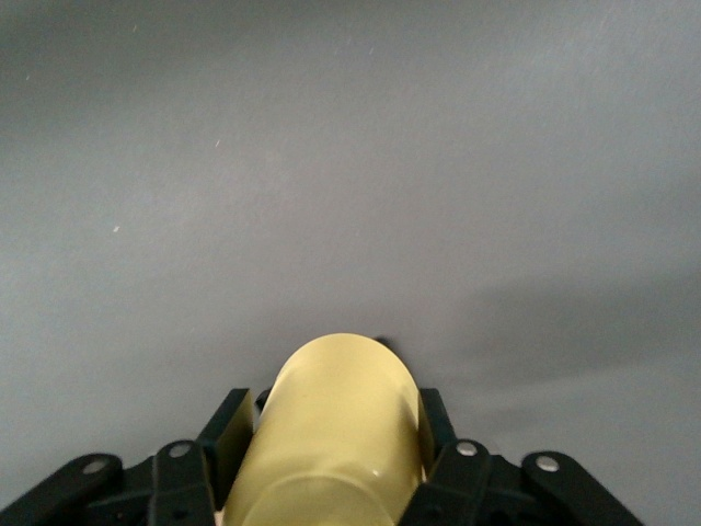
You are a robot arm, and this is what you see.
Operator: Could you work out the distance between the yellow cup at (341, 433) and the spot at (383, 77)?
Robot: 26.7 centimetres
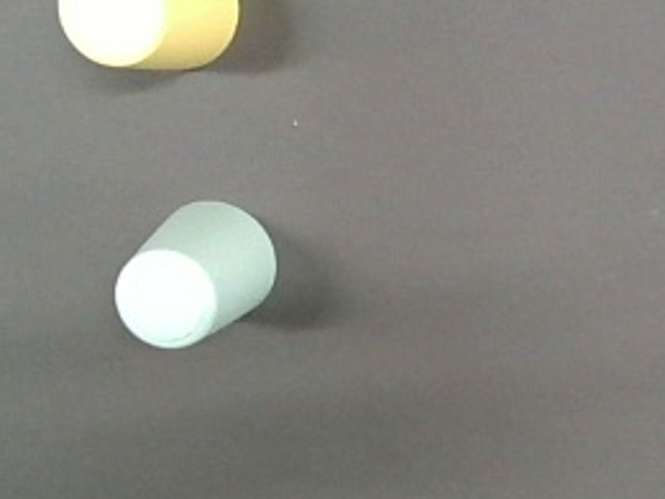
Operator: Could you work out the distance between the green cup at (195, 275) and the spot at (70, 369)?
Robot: 17.8 centimetres
